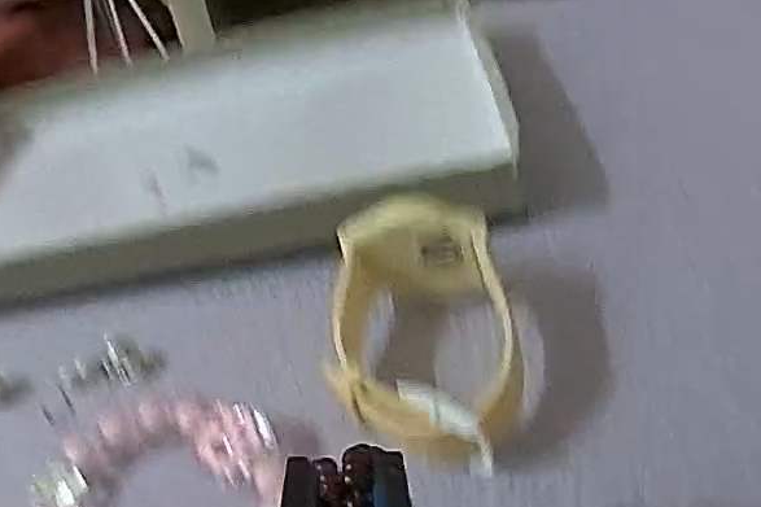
Q1. Which object has the greater depth, the cream yellow watch or the shallow white tray?
a. the cream yellow watch
b. the shallow white tray
A1. b

Q2. How much jaw opening does the cream yellow watch require?
a. 2.3 inches
b. 10.5 inches
c. 4.9 inches
A2. a

Q3. If I drew a straight line from the cream yellow watch seen at <407, 248> to the shallow white tray seen at <234, 153>, how long would it be?
a. 1.3 inches
b. 3.7 inches
c. 6.3 inches
d. 2.1 inches
A3. c

